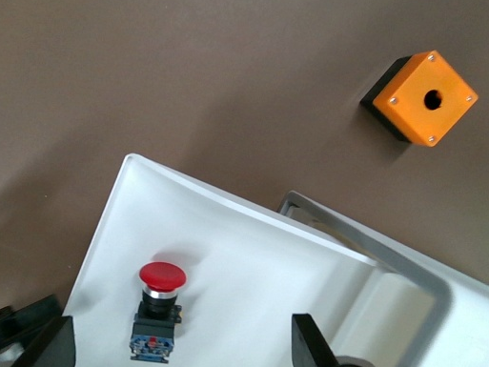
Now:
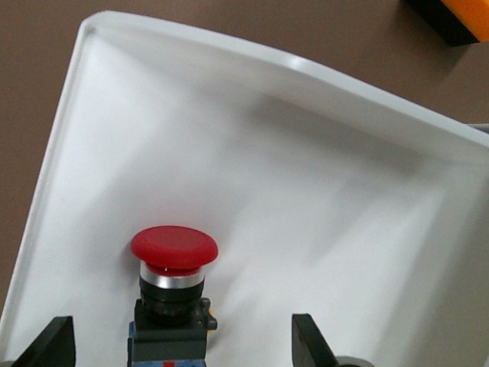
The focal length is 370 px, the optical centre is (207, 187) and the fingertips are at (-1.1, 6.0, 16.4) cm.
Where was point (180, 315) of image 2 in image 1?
[162, 313]
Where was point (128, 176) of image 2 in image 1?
[144, 236]
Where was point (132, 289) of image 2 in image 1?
[139, 295]
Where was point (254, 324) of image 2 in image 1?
[208, 324]
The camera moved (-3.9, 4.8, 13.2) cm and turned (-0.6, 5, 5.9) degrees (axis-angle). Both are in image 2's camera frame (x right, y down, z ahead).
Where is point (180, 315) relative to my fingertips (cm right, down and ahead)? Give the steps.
In image 1: (162, 313)
Lens distortion: small
Corrected for the turn = (162, 313) rotated by (0.6, -5, -5.9) degrees = (142, 316)
Parallax in x = 142 − 180 = -38 px
Pixels from centre = 142 − 207 = -65 px
Depth = (focal length × move right − pixels from centre × move ahead) ÷ parallax = (370 × (-3.9) − (-65) × 13.2) ÷ (-38) = (-1443 − (-858)) ÷ (-38) = -585 ÷ (-38) = 15.4 cm
Right of the camera = (x − centre x) × depth ÷ focal length = (180 − 207) × 15.4 ÷ 370 = -1.1 cm
Down from the camera = (y − centre y) × depth ÷ focal length = (315 − 187) × 15.4 ÷ 370 = 5.3 cm
Offset = (right, down, depth) − fingertips = (-1.1, 5.3, 15.4) − (-1.1, 6.0, 16.4) = (0.0, -0.7, -1.0) cm
Between the fingers? yes
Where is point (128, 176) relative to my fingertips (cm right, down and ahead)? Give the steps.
In image 1: (144, 236)
Lens distortion: small
Corrected for the turn = (144, 236) rotated by (0.6, -5, -5.9) degrees = (116, 241)
Parallax in y = 241 − 176 = 65 px
Pixels from centre = 241 − 187 = 54 px
Depth = (focal length × move down − pixels from centre × move ahead) ÷ parallax = (370 × 4.8 − 54 × 13.2) ÷ 65 = (1776 − 712.8) ÷ 65 = 1063.2 ÷ 65 = 16.4 cm
Right of the camera = (x − centre x) × depth ÷ focal length = (128 − 207) × 16.4 ÷ 370 = -3.5 cm
Down from the camera = (y − centre y) × depth ÷ focal length = (176 − 187) × 16.4 ÷ 370 = -0.5 cm
Offset = (right, down, depth) − fingertips = (-3.5, -0.5, 16.4) − (-1.1, 6.0, 16.4) = (-2.4, -6.5, 0.0) cm
Between the fingers? no
